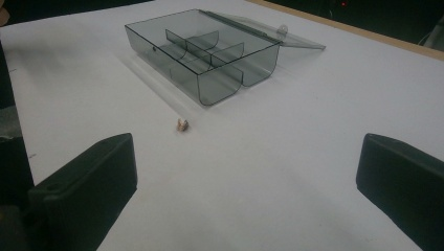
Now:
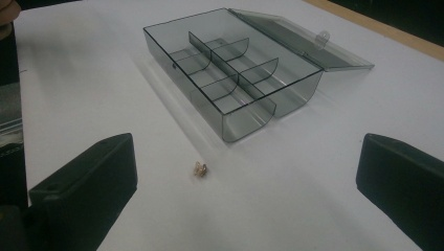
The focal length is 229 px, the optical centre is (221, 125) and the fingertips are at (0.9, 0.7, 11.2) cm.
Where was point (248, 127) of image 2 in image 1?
[222, 92]
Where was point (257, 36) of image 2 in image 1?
[224, 29]
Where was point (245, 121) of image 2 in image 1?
[218, 87]
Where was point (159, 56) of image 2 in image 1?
[141, 48]
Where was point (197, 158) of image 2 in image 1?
[178, 118]
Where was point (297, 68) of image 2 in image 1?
[259, 48]
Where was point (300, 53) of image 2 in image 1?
[259, 34]
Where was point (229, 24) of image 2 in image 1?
[201, 23]
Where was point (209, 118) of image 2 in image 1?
[188, 90]
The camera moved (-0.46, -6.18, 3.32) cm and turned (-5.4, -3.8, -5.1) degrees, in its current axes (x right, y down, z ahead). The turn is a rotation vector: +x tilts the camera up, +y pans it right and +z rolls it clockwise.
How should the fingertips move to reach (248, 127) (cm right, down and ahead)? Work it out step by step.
In image 1: (222, 92)
Lens distortion: small
Corrected for the turn = (222, 92) rotated by (5.4, 3.8, 5.1) degrees = (241, 70)
Parallax in y = 70 - 127 = -57 px
Pixels from centre = 70 - 125 = -55 px
Depth = (focal length · move down - pixels from centre · move ahead) / parallax = (229 · (-6.18) - (-55) · 3.32) / (-57) = (-1415.22 - (-182.6)) / (-57) = -1232.62 / (-57) = 21.6 cm
Right of the camera = (x - centre x) · depth / focal length = (248 - 221) · 21.6 / 229 = 2.5 cm
Down from the camera = (y - centre y) · depth / focal length = (127 - 125) · 21.6 / 229 = 0.2 cm
From the fingertips = (right, down, depth) - fingertips = (2.5, 0.2, 21.6) - (0.9, 0.7, 11.2) = (1.6, -0.5, 10.4) cm
Would closing now pinch that exact spot? no
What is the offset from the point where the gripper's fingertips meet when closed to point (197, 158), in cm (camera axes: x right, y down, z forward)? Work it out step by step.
In image 1: (178, 118)
Lens distortion: small
Corrected for the turn = (178, 118) rotated by (5.4, 3.8, 5.1) degrees = (195, 93)
Parallax in y = 93 - 158 = -65 px
Pixels from centre = 93 - 125 = -32 px
Depth = (focal length · move down - pixels from centre · move ahead) / parallax = (229 · (-6.18) - (-32) · 3.32) / (-65) = (-1415.22 - (-106.24)) / (-65) = -1308.98 / (-65) = 20.1 cm
Right of the camera = (x - centre x) · depth / focal length = (197 - 221) · 20.1 / 229 = -2.1 cm
Down from the camera = (y - centre y) · depth / focal length = (158 - 125) · 20.1 / 229 = 2.9 cm
From the fingertips = (right, down, depth) - fingertips = (-2.1, 2.9, 20.1) - (0.9, 0.7, 11.2) = (-3.0, 2.2, 8.9) cm
Would closing now pinch that exact spot? no
